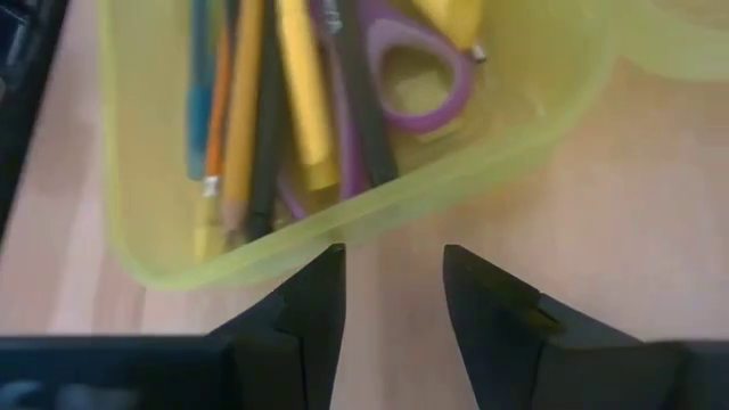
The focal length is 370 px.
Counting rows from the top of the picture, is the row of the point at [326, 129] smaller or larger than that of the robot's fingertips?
smaller
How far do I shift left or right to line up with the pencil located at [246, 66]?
5.1 cm to the left
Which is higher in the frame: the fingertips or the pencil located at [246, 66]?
the pencil located at [246, 66]
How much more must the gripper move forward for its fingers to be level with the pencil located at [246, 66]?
3.9 cm
